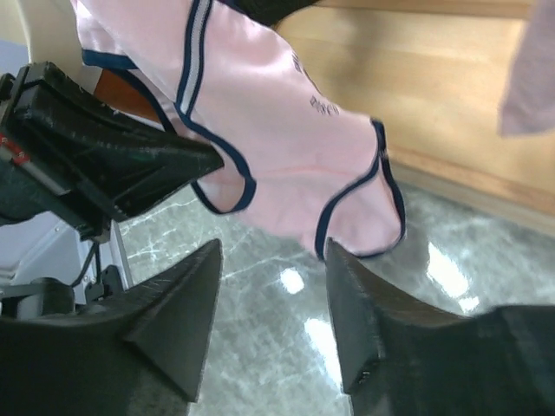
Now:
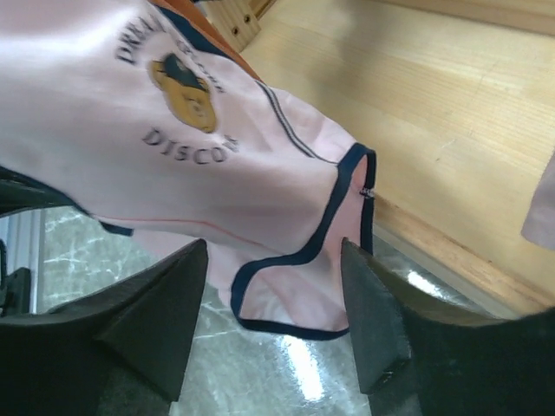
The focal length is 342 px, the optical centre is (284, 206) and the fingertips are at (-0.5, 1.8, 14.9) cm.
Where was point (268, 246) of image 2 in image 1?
[350, 173]
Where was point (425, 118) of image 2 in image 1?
[421, 91]
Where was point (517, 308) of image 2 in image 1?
[507, 198]
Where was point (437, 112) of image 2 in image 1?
[430, 85]
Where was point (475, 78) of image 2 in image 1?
[454, 56]
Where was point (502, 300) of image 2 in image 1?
[495, 194]
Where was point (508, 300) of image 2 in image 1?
[500, 193]
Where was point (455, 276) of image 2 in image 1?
[461, 189]
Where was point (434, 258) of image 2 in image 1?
[443, 179]
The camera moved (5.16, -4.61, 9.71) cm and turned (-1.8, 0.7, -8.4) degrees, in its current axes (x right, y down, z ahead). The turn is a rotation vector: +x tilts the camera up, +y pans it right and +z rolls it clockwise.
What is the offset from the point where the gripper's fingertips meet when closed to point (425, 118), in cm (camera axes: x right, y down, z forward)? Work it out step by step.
Match in image 1: (421, 91)
Lens distortion: small, but the parallax is too slight for a reliable depth
Estimated depth ≈ 30.1 cm
Right of the camera = (x − centre x) × depth ÷ focal length = (425 − 284) × 30.1 ÷ 342 = 12.4 cm
Down from the camera = (y − centre y) × depth ÷ focal length = (118 − 206) × 30.1 ÷ 342 = -7.7 cm
From the fingertips = (right, down, depth) − fingertips = (12.4, -7.7, 30.1) − (-0.5, 1.8, 14.9) = (12.9, -9.5, 15.2) cm
If I closed now, would that point be between the fingertips? no
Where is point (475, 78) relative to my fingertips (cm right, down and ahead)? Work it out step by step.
Match in image 1: (454, 56)
Lens distortion: small
With the camera's turn undone = (454, 56) rotated by (1.8, -0.7, 8.4) degrees = (472, 71)
Disparity in y = 71 − 78 = -7 px, too small to triangulate
Estimated depth ≈ 29.6 cm
Right of the camera ≈ 16.8 cm
Down from the camera ≈ -11.2 cm
From the fingertips = (right, down, depth) − fingertips = (16.8, -11.2, 29.6) − (-0.5, 1.8, 14.9) = (17.3, -13.0, 14.7) cm
If I closed now, would that point be between the fingertips? no
